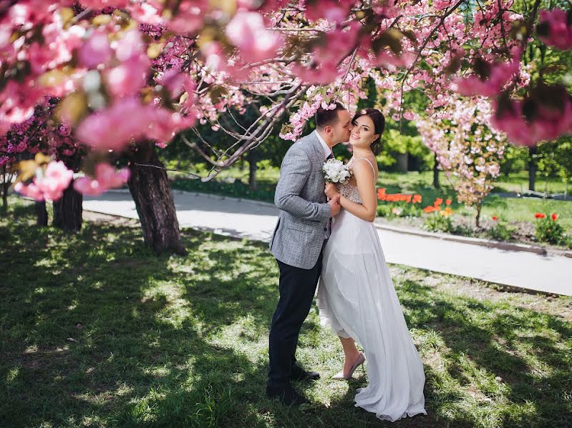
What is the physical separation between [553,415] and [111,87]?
371 cm

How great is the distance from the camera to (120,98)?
1.25 m

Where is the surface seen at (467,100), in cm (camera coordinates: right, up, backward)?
(237, 148, -613)

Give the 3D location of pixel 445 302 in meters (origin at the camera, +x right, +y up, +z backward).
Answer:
(1.94, -1.08, -5.72)

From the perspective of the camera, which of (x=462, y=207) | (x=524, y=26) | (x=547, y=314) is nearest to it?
(x=524, y=26)

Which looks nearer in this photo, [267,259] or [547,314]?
[547,314]

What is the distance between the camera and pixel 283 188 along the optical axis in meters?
3.35

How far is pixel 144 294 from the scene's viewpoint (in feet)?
19.7

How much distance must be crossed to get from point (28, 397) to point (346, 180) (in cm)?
294

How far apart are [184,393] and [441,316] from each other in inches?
121

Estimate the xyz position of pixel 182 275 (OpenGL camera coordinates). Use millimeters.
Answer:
(-1553, -920, -6928)

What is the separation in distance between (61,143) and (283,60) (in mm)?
6411

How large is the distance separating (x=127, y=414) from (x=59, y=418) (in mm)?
493

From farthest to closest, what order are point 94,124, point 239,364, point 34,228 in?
point 34,228 → point 239,364 → point 94,124

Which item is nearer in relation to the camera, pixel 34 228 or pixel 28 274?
pixel 28 274

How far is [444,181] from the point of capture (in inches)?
844

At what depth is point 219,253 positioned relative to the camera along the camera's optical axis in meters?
8.36

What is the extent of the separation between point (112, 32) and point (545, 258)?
8321mm

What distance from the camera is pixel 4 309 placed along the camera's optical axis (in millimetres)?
5365

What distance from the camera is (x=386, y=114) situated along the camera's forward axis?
735cm

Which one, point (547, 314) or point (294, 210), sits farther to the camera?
point (547, 314)

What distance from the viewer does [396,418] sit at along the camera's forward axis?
10.6 ft

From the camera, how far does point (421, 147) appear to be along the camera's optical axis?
22464mm
